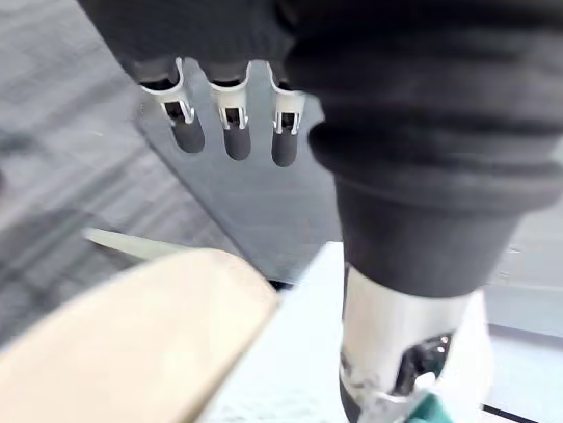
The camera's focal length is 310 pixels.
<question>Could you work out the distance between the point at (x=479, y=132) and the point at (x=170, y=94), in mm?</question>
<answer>117 millimeters</answer>
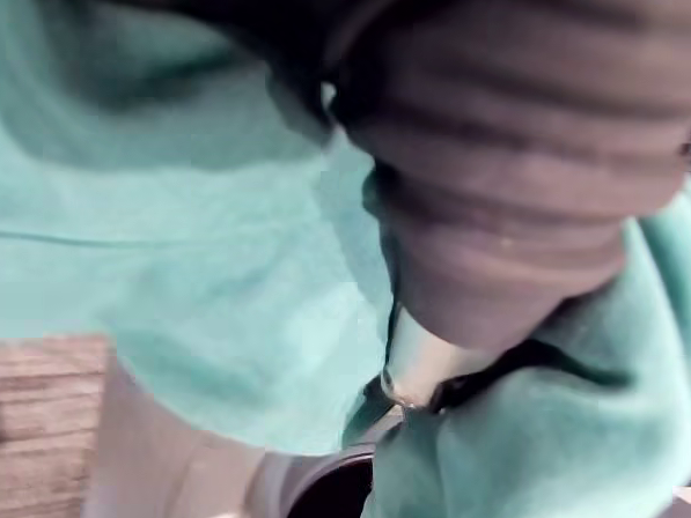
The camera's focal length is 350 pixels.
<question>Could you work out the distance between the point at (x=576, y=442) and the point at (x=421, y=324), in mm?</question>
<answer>36 millimeters</answer>
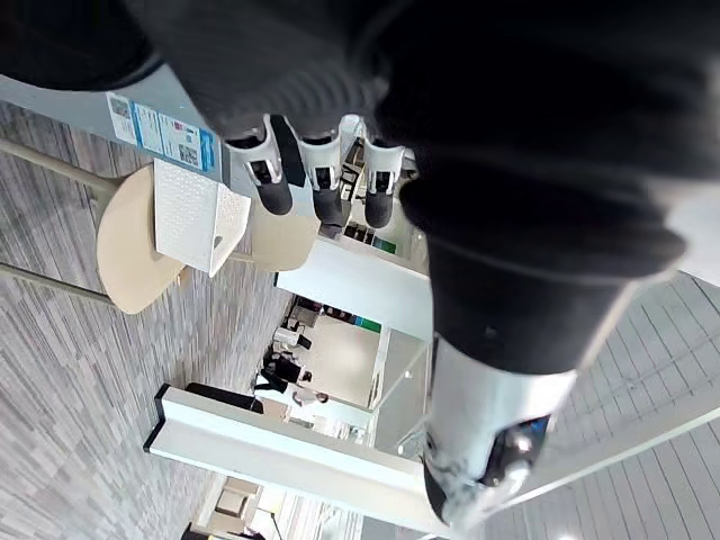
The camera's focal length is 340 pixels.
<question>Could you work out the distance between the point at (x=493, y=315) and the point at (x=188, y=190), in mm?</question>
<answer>823 millimeters</answer>
